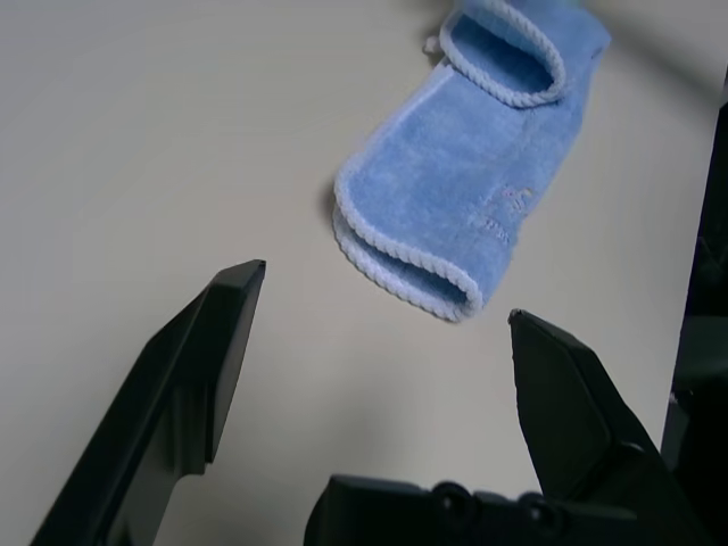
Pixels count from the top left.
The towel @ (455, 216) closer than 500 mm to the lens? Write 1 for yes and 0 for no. 1
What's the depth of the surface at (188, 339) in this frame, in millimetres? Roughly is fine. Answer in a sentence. The image puts the surface at (188, 339) at a depth of 84 mm.
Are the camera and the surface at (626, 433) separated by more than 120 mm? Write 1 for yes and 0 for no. 0
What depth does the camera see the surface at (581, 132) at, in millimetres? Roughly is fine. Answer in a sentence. The surface at (581, 132) lies at roughly 310 mm from the camera.
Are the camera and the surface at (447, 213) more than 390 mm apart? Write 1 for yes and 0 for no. 0
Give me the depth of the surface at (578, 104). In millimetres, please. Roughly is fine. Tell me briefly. The surface at (578, 104) is at a depth of 308 mm.
